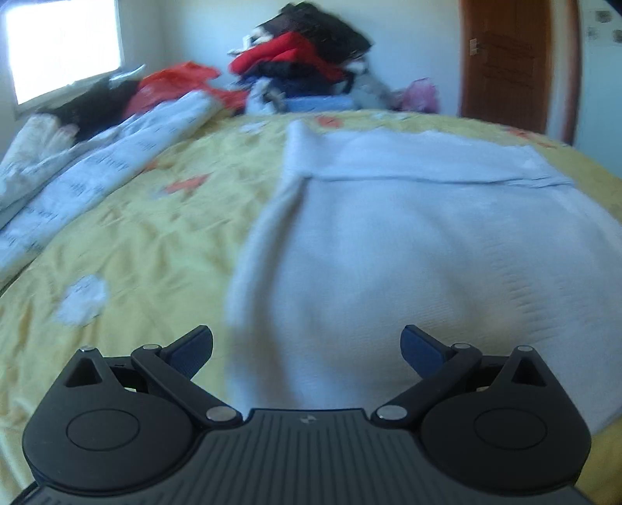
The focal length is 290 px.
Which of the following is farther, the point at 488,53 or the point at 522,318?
the point at 488,53

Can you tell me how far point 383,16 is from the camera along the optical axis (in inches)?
63.77

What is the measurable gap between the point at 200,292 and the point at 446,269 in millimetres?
187

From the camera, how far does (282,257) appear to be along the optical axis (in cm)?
22.4

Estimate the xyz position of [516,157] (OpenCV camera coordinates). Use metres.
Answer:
(0.360, -0.174, 0.379)

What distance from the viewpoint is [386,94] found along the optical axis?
1.73 meters

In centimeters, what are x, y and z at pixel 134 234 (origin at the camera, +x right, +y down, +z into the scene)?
(-18.8, -2.7, 27.8)

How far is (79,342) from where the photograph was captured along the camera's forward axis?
16.8 centimetres

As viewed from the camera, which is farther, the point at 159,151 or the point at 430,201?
the point at 159,151

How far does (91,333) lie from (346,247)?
0.22 meters

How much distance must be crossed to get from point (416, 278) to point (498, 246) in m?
0.10

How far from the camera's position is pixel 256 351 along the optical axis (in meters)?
0.16

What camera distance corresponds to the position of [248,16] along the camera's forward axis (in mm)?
1777

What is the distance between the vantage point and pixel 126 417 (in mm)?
50

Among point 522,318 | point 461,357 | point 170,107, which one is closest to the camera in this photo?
point 461,357

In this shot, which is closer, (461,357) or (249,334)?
(461,357)

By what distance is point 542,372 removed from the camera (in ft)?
0.21

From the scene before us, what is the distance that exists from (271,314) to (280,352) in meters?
0.03

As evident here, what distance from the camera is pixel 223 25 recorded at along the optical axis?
6.063 feet

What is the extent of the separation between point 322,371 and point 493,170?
14.04 inches

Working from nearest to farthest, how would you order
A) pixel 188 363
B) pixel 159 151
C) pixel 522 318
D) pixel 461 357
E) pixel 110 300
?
pixel 461 357 → pixel 188 363 → pixel 522 318 → pixel 110 300 → pixel 159 151

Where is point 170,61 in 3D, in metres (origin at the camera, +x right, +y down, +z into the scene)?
(-1.326, -1.914, 2.115)

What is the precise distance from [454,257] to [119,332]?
26.4 centimetres
